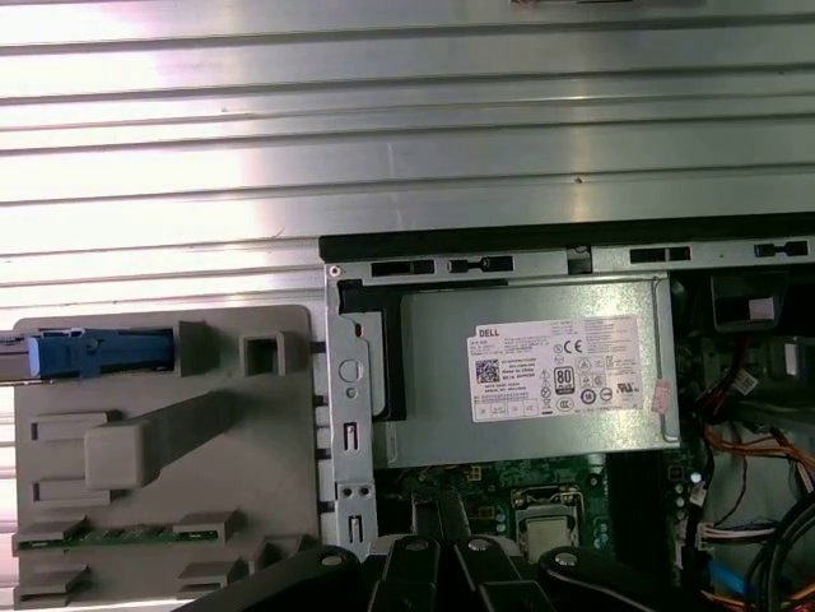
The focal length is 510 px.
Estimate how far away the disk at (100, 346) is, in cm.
26.1
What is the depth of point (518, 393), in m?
0.223
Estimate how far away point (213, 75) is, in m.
0.384
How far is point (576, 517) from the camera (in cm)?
35.6
